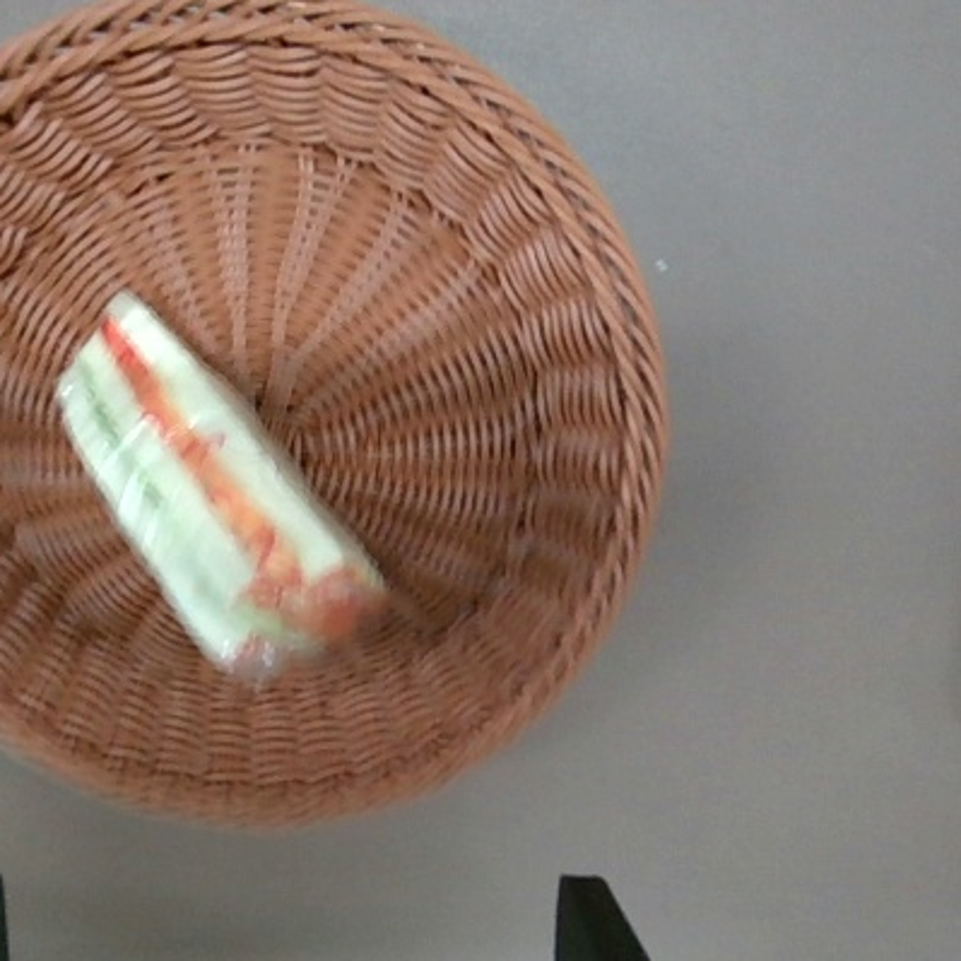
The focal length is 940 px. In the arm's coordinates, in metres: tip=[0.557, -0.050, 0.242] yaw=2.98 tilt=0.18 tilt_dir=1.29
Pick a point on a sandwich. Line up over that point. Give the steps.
Sandwich: at (220, 514)
Where the gripper would land: (322, 638)
Gap right in the picture: about -0.031 m
Gap up in the picture: about 0.032 m
Picture right, in the arm's axes = (cos(yaw), sin(yaw)) = (cos(2.98), sin(2.98)) = (-0.987, 0.161)
Picture up, in the arm's axes = (-sin(yaw), cos(yaw)) = (-0.161, -0.987)
Move = gap right * picture right + gap up * picture up = -0.031 * (-0.987, 0.161) + 0.032 * (-0.161, -0.987) = (0.025, -0.037) m
Goal = tip + move = (0.557, -0.050) + (0.025, -0.037) = (0.582, -0.087) m
Distance to move = sqrt(0.025^2 + (-0.037)^2) = 0.045 m
Lined up before moving (within 0.02 m)? 0.045 >= 0.02, so no
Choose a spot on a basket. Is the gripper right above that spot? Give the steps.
Basket: at (545, 287)
Where the gripper would land: (322, 638)
Gap right in the picture: about 0.075 m
Gap up in the picture: about 0.093 m
Picture right, in the arm's axes = (cos(yaw), sin(yaw)) = (cos(2.98), sin(2.98)) = (-0.987, 0.161)
Picture up, in the arm's axes = (-sin(yaw), cos(yaw)) = (-0.161, -0.987)
Move = gap right * picture right + gap up * picture up = 0.075 * (-0.987, 0.161) + 0.093 * (-0.161, -0.987) = (-0.089, -0.080) m
Goal = tip + move = (0.557, -0.050) + (-0.089, -0.080) = (0.468, -0.130) m
Distance to move = sqrt((-0.089)^2 + (-0.080)^2) = 0.120 m
Lined up (within 0.02 m)? 0.120 >= 0.02, so no
